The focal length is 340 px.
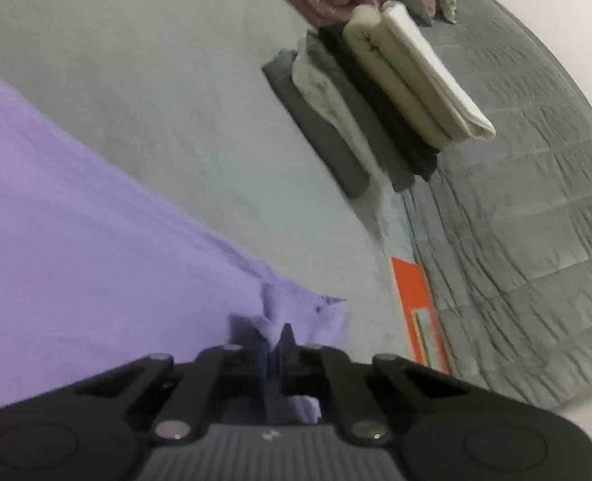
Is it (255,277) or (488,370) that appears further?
(488,370)

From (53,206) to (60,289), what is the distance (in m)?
0.032

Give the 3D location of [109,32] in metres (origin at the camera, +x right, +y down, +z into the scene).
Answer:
(-0.115, -0.135, 0.160)

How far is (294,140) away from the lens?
0.356m

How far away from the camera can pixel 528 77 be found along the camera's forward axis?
691 mm

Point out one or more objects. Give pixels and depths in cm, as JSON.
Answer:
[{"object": "flat lilac cotton garment", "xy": [27, 228], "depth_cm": 9.2}]

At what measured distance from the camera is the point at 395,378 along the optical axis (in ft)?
0.261

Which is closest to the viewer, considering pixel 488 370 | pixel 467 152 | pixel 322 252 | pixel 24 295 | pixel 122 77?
pixel 24 295

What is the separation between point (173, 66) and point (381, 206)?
0.427m

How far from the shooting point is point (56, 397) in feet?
0.191

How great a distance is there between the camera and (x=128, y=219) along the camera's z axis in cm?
12.8

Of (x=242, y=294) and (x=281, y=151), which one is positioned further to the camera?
(x=281, y=151)

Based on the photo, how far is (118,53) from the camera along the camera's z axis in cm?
16.3

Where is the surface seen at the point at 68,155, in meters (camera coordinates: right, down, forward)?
(-0.093, -0.036, 0.113)

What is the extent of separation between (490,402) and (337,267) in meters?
0.258

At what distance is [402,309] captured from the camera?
18.27 inches

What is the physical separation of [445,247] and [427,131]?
0.337 meters

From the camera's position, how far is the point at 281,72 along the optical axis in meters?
0.343
